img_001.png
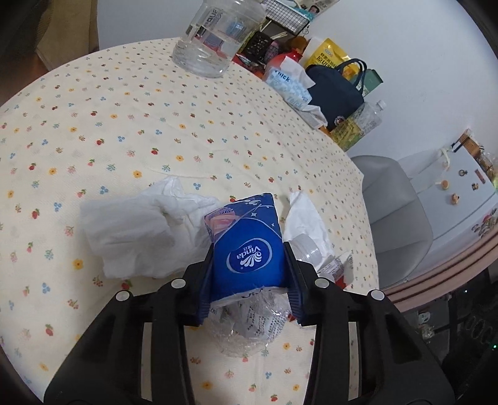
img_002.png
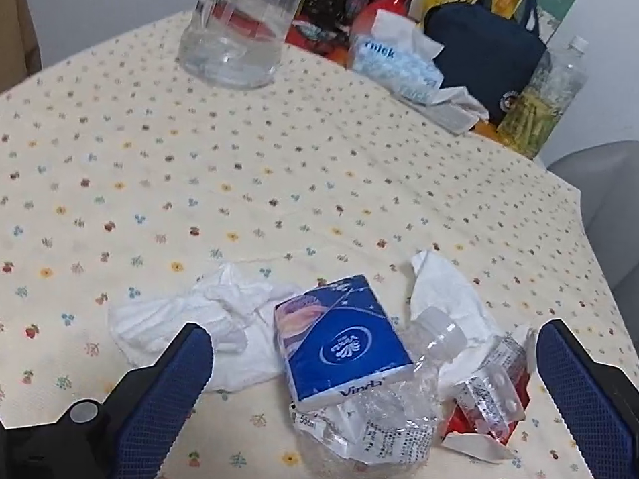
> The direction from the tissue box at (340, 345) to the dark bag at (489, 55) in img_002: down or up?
Up
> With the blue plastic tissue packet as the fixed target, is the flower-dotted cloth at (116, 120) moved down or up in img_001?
Down
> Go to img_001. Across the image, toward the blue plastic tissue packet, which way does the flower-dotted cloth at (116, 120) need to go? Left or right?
Right
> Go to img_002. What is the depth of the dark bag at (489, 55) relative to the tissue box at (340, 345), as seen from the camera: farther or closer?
Farther
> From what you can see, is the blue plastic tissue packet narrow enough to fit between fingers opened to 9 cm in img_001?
Yep
